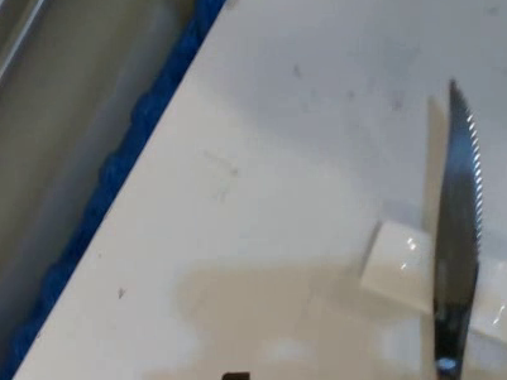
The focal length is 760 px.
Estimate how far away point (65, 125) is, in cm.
68.0
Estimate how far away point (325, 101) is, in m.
0.345
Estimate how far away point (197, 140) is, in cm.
35.8
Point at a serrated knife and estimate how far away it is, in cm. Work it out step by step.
Position in the image: (454, 297)
Edge pixels: (433, 297), (473, 299)
Size in pixels = √((473 - 433)² + (299 - 297)²) = 40 px
Actual size ≈ 1.6 cm
Depth = focal length × actual size / size in pixels = 760 × 1.6 / 40 = 30.4 cm
